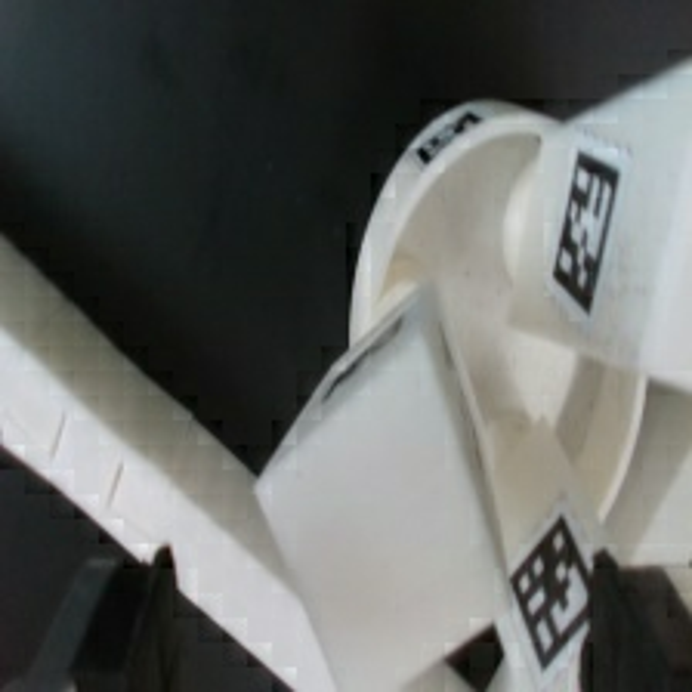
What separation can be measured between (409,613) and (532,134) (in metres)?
0.108

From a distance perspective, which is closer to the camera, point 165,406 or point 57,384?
point 57,384

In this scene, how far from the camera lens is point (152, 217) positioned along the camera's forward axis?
180 millimetres

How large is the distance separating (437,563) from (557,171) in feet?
0.284

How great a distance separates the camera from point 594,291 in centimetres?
12.2

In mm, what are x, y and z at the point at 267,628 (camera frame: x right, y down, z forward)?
(-31, 60, 180)

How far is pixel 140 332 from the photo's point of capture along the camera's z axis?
18.7 centimetres

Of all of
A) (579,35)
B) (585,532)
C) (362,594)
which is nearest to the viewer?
(362,594)

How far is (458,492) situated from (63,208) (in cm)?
15.8

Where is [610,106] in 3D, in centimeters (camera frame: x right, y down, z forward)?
(6.5, -3.3, 12.3)

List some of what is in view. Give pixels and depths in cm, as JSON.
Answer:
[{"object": "tagged leg", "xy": [434, 495], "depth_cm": 8.9}]

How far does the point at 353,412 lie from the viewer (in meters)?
0.087

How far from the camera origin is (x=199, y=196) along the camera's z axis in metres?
0.179

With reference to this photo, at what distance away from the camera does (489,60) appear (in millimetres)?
176

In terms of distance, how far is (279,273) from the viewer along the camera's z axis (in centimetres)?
18.7

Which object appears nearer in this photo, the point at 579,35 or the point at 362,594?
the point at 362,594

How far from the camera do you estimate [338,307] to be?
0.191 meters

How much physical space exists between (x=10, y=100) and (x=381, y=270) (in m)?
0.132
